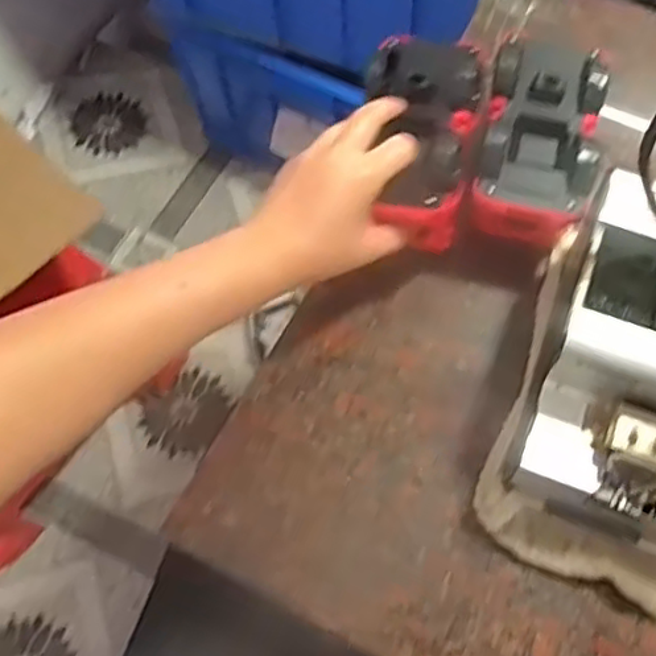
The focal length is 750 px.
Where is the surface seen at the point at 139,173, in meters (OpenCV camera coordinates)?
(-0.338, -0.288, 1.417)

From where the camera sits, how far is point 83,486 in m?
1.25

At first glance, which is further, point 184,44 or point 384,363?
point 184,44

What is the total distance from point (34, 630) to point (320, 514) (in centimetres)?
83.1

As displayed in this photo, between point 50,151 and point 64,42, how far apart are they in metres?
0.20

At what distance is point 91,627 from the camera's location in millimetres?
1207

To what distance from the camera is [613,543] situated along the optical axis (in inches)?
19.56

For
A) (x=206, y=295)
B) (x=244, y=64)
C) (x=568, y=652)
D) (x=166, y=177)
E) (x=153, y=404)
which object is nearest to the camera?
(x=206, y=295)

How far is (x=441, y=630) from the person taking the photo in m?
0.50

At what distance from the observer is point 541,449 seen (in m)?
0.45

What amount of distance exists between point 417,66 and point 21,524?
96.4 centimetres

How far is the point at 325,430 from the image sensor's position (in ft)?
1.81

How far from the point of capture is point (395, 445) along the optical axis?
54.3 centimetres

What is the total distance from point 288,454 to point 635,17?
50.3 centimetres

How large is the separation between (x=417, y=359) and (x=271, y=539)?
15.2 cm

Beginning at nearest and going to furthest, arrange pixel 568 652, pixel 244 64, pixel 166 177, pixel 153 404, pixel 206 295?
pixel 206 295 → pixel 568 652 → pixel 244 64 → pixel 153 404 → pixel 166 177

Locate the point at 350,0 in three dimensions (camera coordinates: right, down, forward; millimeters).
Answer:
(26, -401, 879)

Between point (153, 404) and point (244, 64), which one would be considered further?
point (153, 404)

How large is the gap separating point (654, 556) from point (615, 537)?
26 mm

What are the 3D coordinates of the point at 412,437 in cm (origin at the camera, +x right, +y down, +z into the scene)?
(6.2, 7.4, 54.4)

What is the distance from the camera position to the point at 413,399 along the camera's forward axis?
55.1cm

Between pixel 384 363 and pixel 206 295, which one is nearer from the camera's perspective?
pixel 206 295

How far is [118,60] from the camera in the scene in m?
1.52
